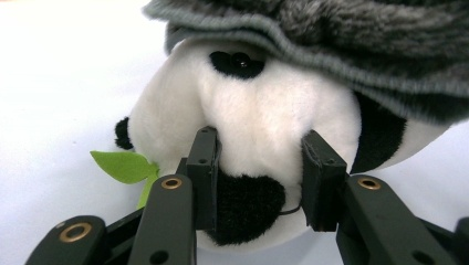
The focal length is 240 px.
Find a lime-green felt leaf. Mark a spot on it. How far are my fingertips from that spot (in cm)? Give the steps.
Where the fingertips would meet: at (255, 148), depth: about 11.4 cm
Lime-green felt leaf: at (127, 167), depth: about 12.0 cm
Forward = object depth - fingertip depth = 12.0 - 11.4 = 0.6 cm
Right of the fingertips: about -6.3 cm
Down from the fingertips: about 1.0 cm
Straight-line distance = sqrt(forward^2 + right^2 + down^2) = sqrt(0.6^2 + (-6.3)^2 + 1.0^2) = 6.4 cm
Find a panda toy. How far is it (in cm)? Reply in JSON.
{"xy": [223, 86], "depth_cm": 8.5}
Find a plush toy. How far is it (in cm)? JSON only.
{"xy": [280, 69], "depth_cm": 8.6}
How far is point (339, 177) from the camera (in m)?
0.070
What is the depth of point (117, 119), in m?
0.192
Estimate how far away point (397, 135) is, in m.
0.112
